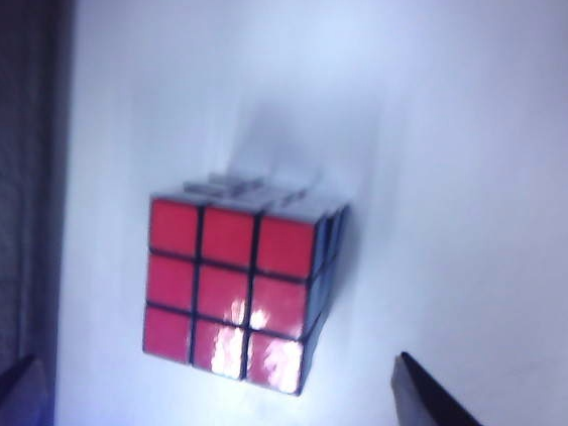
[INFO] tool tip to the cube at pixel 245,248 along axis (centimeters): 5
